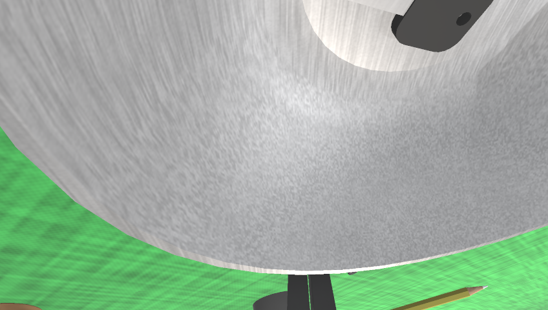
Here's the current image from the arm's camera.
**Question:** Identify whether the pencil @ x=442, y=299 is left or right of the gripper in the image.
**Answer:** right

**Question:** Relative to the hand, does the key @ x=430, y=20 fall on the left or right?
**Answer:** right

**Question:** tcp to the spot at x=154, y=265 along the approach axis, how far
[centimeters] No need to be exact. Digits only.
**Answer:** 3

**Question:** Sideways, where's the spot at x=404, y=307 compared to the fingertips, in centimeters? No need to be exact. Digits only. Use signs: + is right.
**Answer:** 13

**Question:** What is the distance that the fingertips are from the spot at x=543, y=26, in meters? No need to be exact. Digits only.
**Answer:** 0.10

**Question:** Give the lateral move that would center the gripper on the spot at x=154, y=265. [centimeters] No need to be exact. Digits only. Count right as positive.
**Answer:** -8

